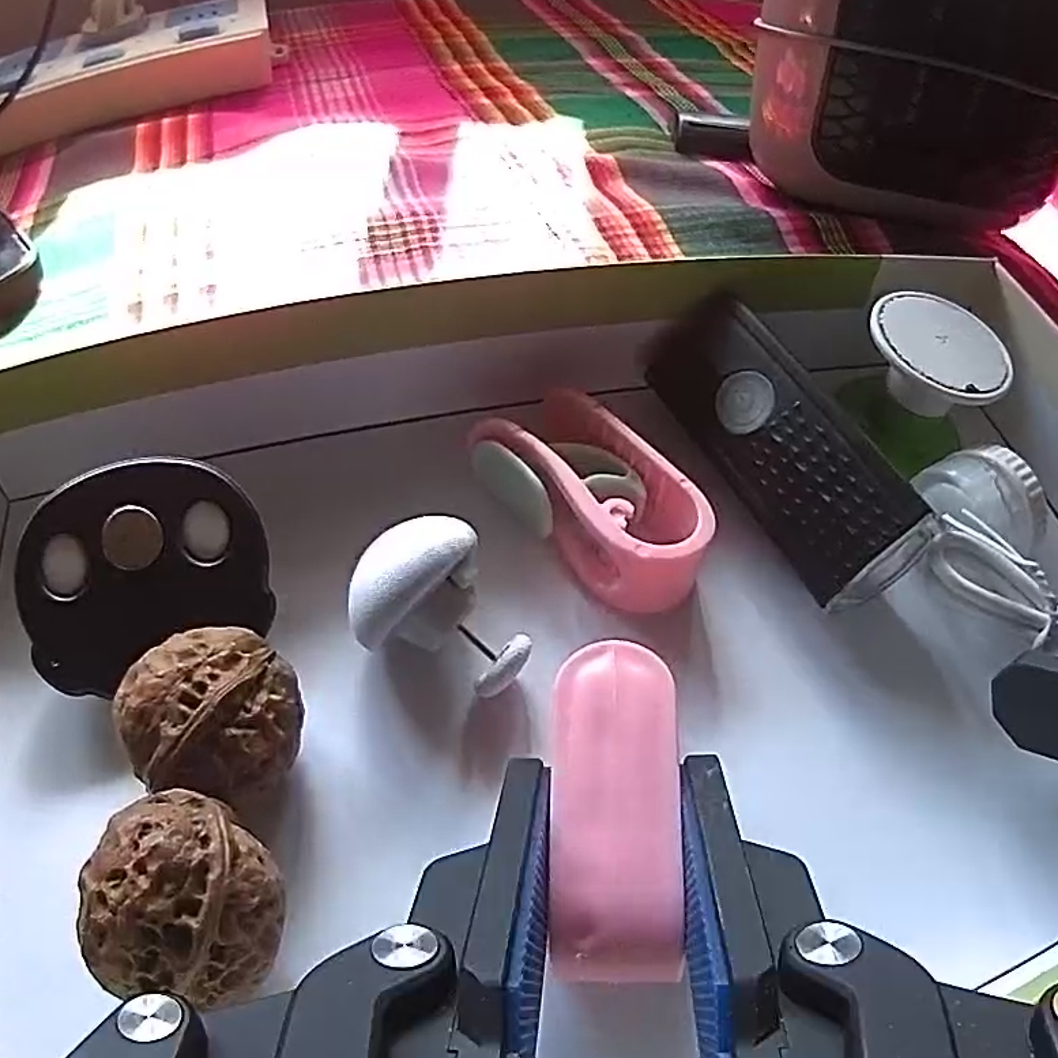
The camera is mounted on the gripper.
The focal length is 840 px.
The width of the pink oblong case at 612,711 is 17 mm.
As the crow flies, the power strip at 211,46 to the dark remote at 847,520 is 300 mm.
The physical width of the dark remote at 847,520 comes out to 26 mm.
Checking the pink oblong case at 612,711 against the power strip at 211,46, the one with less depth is the pink oblong case.
